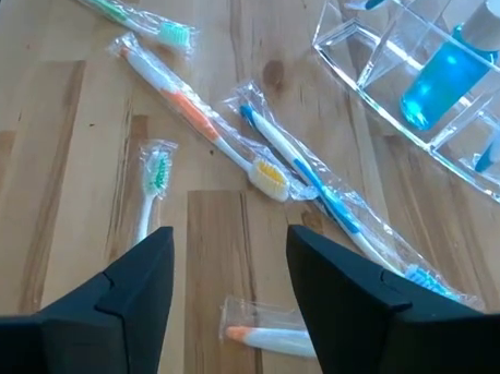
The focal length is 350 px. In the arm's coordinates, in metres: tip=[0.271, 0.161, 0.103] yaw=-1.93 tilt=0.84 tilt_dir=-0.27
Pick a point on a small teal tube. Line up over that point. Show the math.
Small teal tube: at (445, 74)
Where the gripper would land: (237, 294)
Gap right in the image ≈ 0.131 m
Gap up in the image ≈ 0.120 m
Image right, in the arm's axes = (cos(yaw), sin(yaw)) = (cos(-1.93), sin(-1.93)) = (-0.352, -0.936)
Image up, in the arm's axes = (-sin(yaw), cos(yaw)) = (0.936, -0.352)
Move = gap right * image right + gap up * image up = 0.131 * (-0.352, -0.936) + 0.120 * (0.936, -0.352) = (0.066, -0.165) m
New position = tip + move = (0.271, 0.161) + (0.066, -0.165) = (0.337, -0.004) m
Distance to move = sqrt(0.066^2 + (-0.165)^2) = 0.178 m
Already lined up (within 0.02 m)? 0.178 >= 0.02, so no
